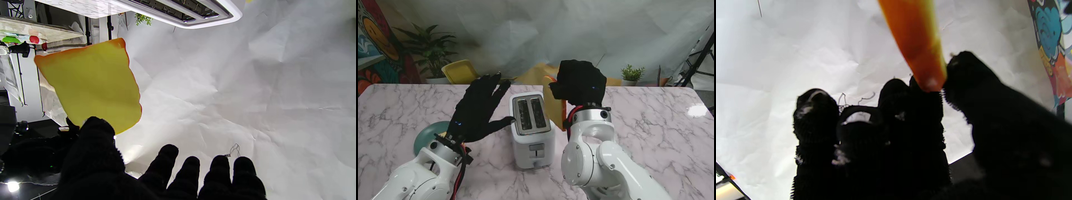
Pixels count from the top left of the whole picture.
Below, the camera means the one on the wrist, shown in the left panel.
Find the distance between the orange crust @ (121, 43) and the camera. Measure in inches. Just the number.
10.2
Find the distance between the spot at pixel (142, 10) and the camera. Measure in inches. Just the number.
9.6
Find the distance between the spot at pixel (47, 29) and the camera. Measure in inches. Just the number.
53.2
Find the distance between the spot at pixel (341, 154) and the camera. Measure in inches. Just the number.
20.0
Find the distance between the spot at pixel (347, 114) and the camera. Measure in inches. Just the number.
20.1
Find the distance between the spot at pixel (201, 118) and the camera. Measure in inches. Just the number.
34.7
How far is the spot at pixel (128, 140) from me, looking through this camera in inches? Just the number.
43.8
I'd like the distance from the camera to the spot at pixel (274, 108). Measure in inches. Just the number.
25.7
